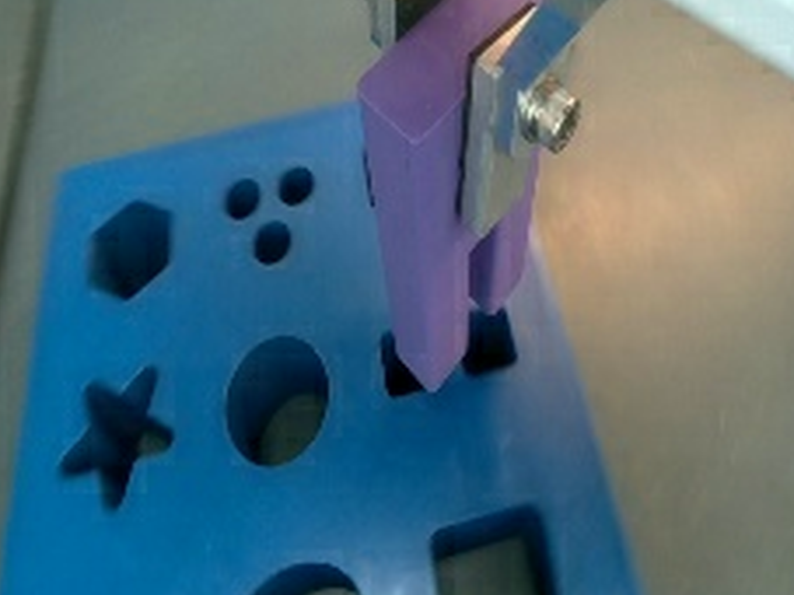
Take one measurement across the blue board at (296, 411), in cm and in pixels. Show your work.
True span: about 23.1 cm
Endpoints: (29, 411), (585, 411)
Span in pixels = 585 - 29 = 556 px
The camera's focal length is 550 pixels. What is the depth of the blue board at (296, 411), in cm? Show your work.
Depth = focal length * true span / span in pixels = 550 * 23.1 / 556 = 22.9 cm
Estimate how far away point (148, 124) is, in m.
0.36
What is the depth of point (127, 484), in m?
0.22
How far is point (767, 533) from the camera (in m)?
0.25
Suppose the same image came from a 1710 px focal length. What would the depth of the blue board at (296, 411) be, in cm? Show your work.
Depth = focal length * true span / span in pixels = 1710 * 23.1 / 556 = 71.0 cm
